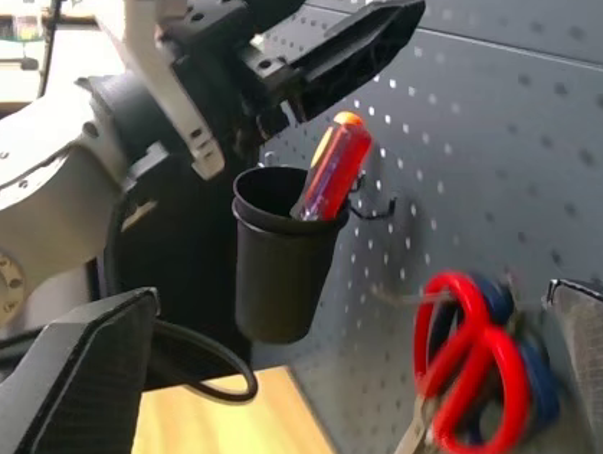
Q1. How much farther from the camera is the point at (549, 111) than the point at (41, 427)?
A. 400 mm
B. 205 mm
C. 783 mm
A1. B

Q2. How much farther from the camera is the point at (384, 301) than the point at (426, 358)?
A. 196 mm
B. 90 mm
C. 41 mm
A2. B

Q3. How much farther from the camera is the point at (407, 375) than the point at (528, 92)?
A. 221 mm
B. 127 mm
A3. B

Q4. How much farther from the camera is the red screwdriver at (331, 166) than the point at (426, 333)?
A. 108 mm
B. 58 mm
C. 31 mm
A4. B

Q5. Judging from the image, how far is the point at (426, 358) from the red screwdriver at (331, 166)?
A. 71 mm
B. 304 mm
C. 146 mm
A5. C

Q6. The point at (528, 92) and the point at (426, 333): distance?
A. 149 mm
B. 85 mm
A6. A

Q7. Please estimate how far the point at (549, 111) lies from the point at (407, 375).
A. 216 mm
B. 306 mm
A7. A

